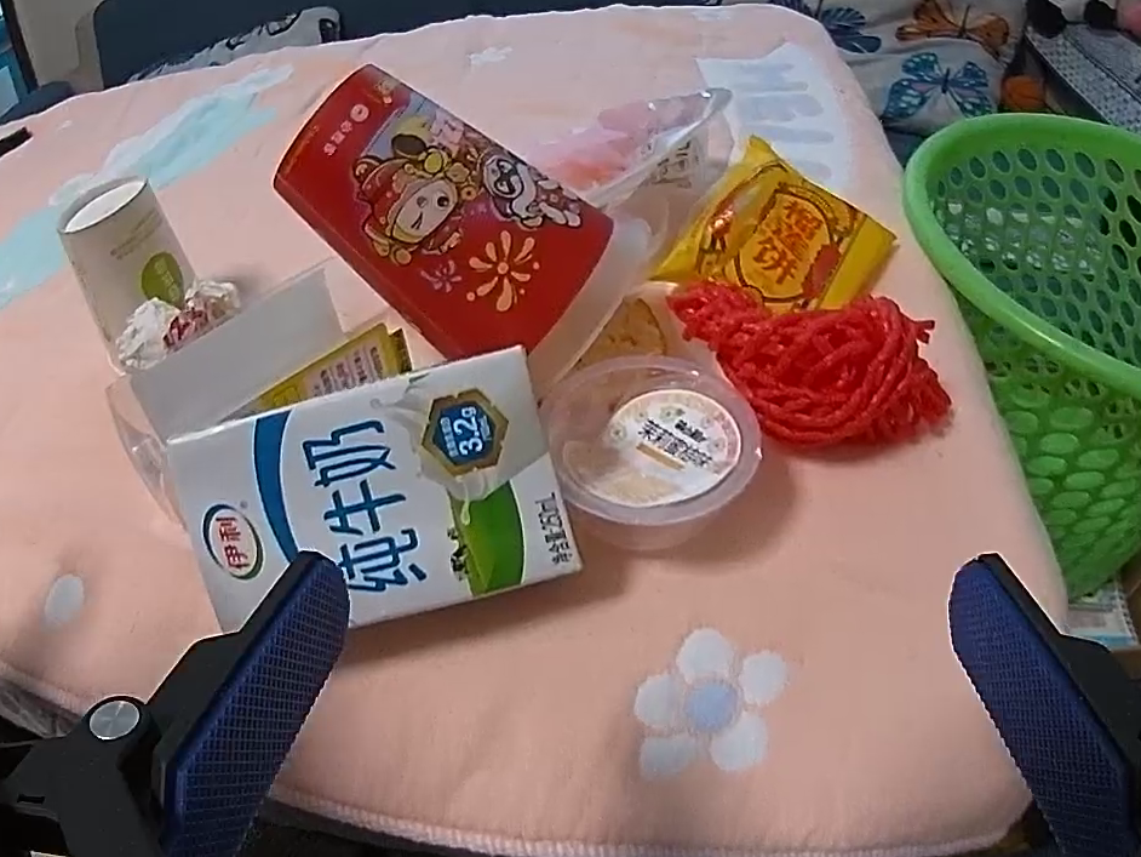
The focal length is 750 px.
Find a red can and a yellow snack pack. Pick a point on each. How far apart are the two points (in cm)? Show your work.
Red can: at (449, 217), depth ≈ 22.1 cm
Yellow snack pack: at (783, 235), depth ≈ 30.8 cm
Difference across the image ≈ 11.8 cm
Depth difference = 30.8 - 22.1 = 8.7 cm
Total distance = √(difference across the image² + depth difference²) = √(11.8² + 8.7²) = 14.7 cm
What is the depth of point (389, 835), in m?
0.168
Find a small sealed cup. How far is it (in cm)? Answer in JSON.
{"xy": [658, 447], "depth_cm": 22.8}
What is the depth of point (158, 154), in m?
0.523
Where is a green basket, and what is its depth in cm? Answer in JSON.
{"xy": [1122, 320], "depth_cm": 47.1}
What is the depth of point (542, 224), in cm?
23.2
